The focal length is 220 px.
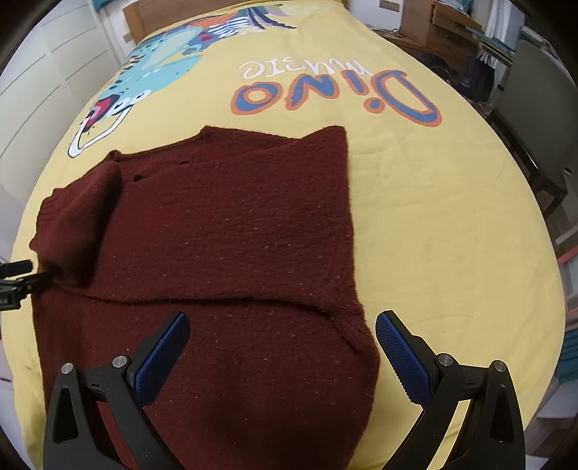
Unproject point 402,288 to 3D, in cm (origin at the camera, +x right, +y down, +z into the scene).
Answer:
(10.2, 3.6, 17.3)

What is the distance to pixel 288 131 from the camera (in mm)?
251

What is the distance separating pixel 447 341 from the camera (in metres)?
0.148

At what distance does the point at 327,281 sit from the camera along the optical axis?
16.9 centimetres

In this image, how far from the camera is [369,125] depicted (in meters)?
0.248

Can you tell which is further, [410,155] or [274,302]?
[410,155]

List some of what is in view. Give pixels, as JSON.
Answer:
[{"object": "grey chair", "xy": [534, 119]}]

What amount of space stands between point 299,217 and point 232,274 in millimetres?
75

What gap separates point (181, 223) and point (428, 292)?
0.244m

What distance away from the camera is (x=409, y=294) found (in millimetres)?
170

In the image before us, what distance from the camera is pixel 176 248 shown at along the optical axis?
0.638 ft

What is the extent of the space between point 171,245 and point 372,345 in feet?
0.655

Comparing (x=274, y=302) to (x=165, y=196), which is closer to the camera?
(x=274, y=302)

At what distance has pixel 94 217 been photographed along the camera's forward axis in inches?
8.06

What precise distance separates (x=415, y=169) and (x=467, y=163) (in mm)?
112

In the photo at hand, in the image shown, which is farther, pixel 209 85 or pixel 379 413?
pixel 209 85

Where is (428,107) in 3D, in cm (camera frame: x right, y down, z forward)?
(25.6, -24.7, 27.5)

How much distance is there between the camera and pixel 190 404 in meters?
0.142
